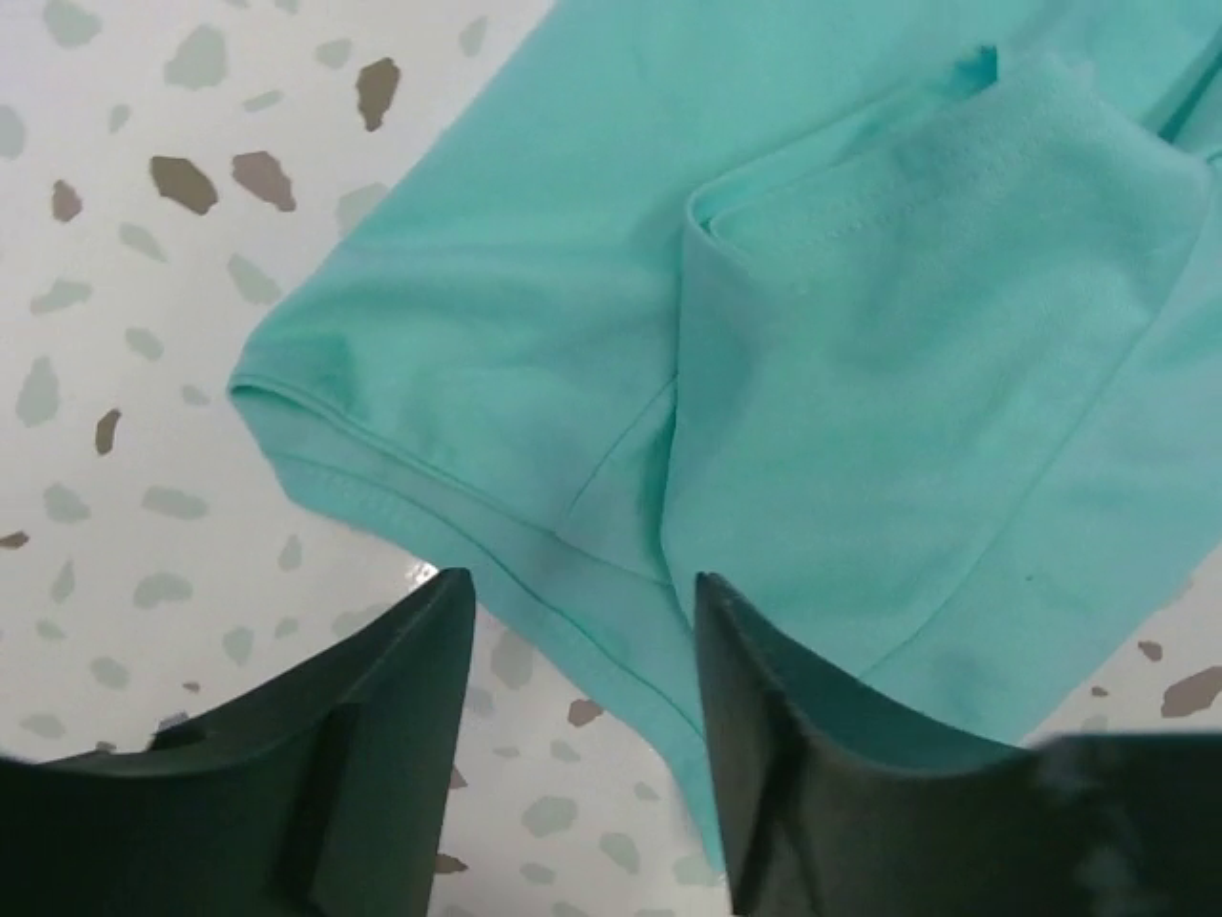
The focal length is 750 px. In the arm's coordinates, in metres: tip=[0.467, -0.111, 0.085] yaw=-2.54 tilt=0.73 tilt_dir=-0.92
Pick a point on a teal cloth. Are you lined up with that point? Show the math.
Teal cloth: pixel (808, 300)
Spot straight below the gripper: (602, 521)
Gap right in the image: about 0.055 m
Gap up in the image: about 0.063 m
Image right, in the arm's axes = (cos(yaw), sin(yaw)) = (cos(-2.54), sin(-2.54)) = (-0.824, -0.566)
Image up, in the arm's axes = (-sin(yaw), cos(yaw)) = (0.566, -0.824)
Move = gap right * image right + gap up * image up = 0.055 * (-0.824, -0.566) + 0.063 * (0.566, -0.824) = (-0.010, -0.083) m
New position = tip + move = (0.467, -0.111) + (-0.010, -0.083) = (0.457, -0.194) m
Distance to move = sqrt((-0.010)^2 + (-0.083)^2) = 0.084 m
Lined up (within 0.02 m)? 0.084 >= 0.02, so no
